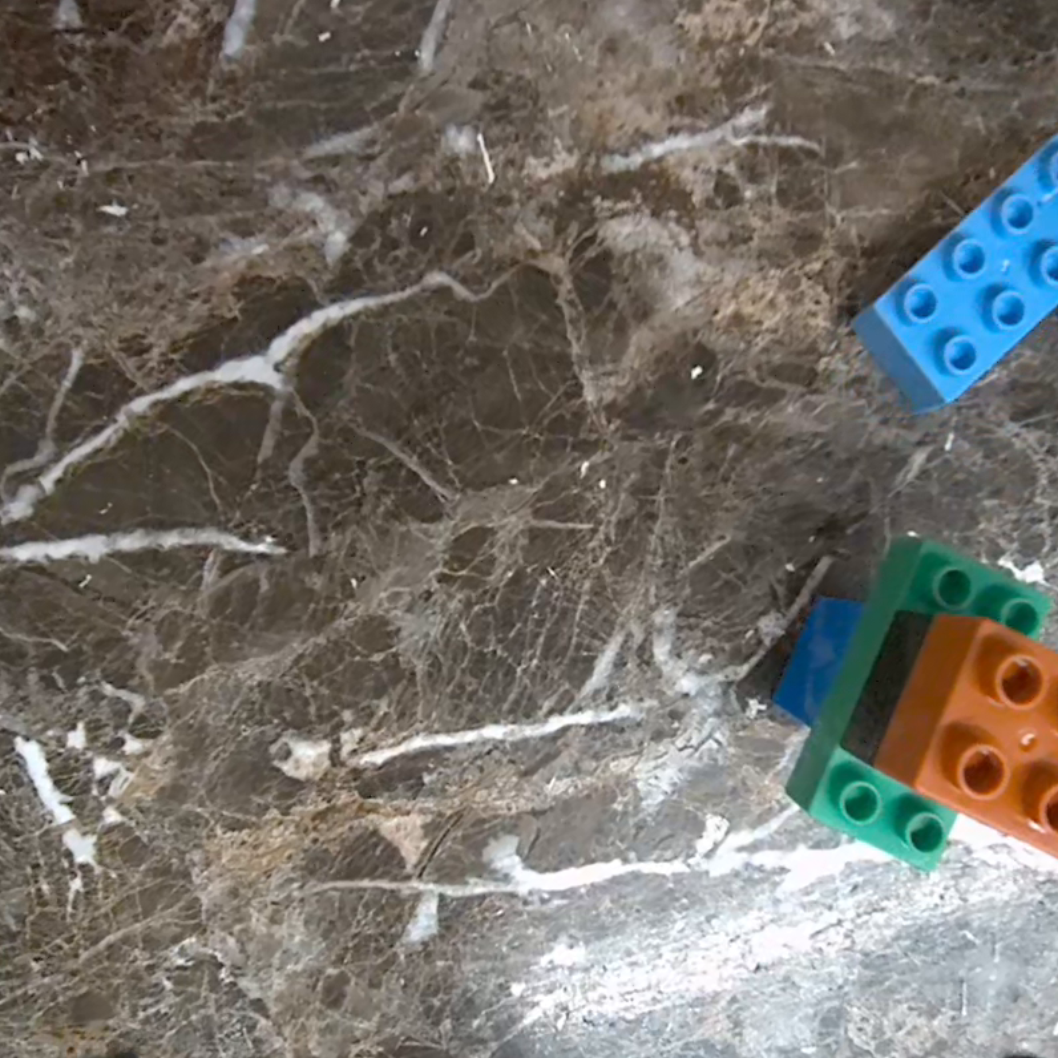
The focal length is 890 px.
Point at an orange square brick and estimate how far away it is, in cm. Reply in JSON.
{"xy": [1010, 737], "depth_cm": 16.0}
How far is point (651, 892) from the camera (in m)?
0.258
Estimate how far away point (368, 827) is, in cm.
25.6
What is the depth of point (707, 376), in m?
0.251
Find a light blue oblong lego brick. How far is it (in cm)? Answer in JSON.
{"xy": [997, 275], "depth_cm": 22.9}
